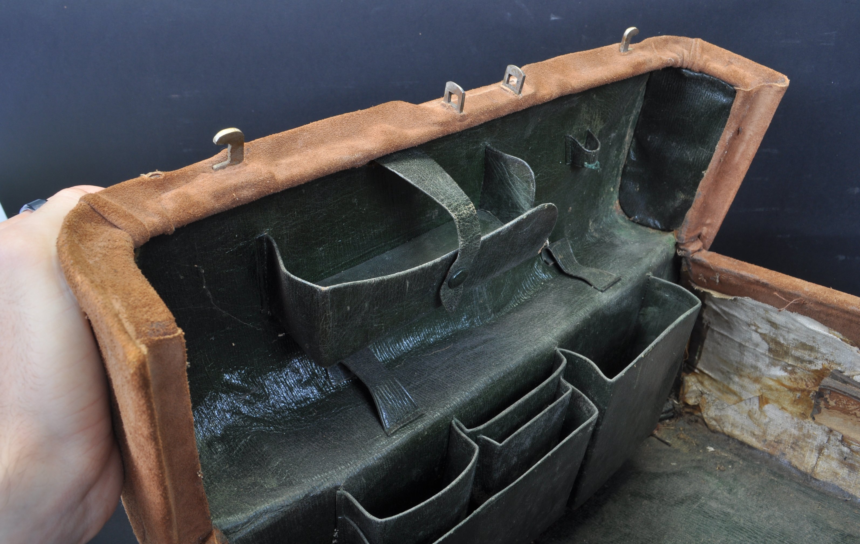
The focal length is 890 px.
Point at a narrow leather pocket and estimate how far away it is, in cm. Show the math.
Location: (631, 380)
Edge pixels: (574, 506), (676, 286)
Size in the image = sqrt((676 - 574)^2 + (506 - 286)^2) = 242 px
Real size: about 13.5 cm
Distance = focal length * real size / size in the image = 890 * 13.5 / 242 = 49.6 cm
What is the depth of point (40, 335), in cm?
33.6
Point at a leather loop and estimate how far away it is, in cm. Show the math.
Location: (451, 202)
Edge pixels: (415, 149), (459, 302)
Size in the image = sqrt((459 - 415)^2 + (302 - 149)^2) = 159 px
Real size: about 7.1 cm
Distance = focal length * real size / size in the image = 890 * 7.1 / 159 = 39.7 cm
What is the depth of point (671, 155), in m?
0.537
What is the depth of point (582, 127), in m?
0.493
